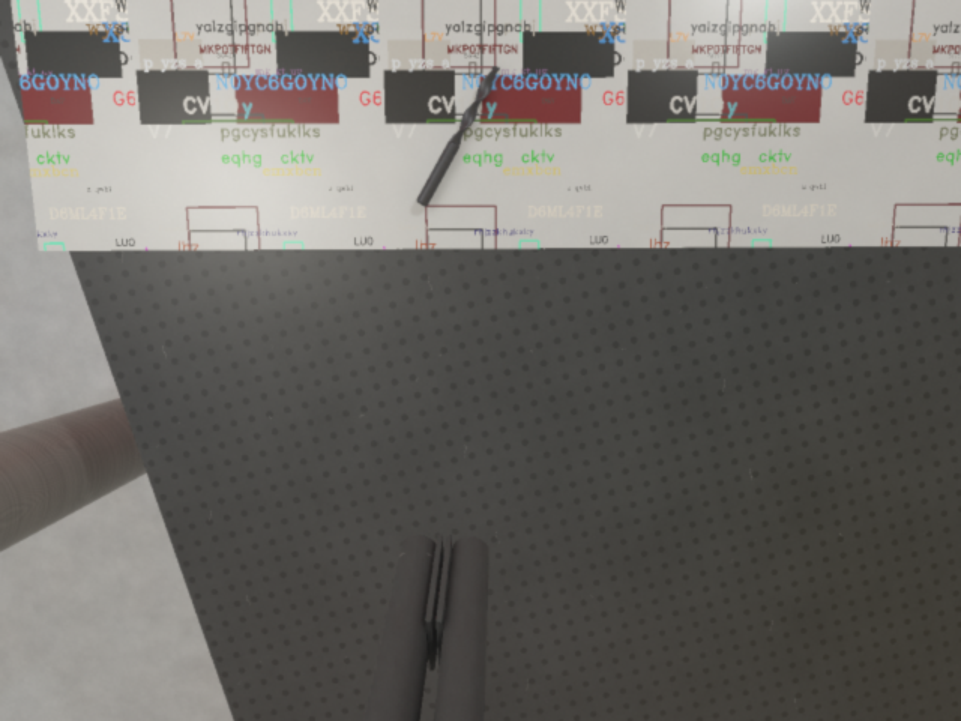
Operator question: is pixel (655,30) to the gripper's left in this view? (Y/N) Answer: N
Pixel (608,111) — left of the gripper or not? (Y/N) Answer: N
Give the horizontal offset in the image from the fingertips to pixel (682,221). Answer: Right: 126mm
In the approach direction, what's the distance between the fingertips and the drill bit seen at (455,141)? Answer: 263mm
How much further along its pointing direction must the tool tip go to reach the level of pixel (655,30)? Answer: 300mm
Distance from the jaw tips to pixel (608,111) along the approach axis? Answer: 281mm
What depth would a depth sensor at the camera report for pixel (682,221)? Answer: 327mm
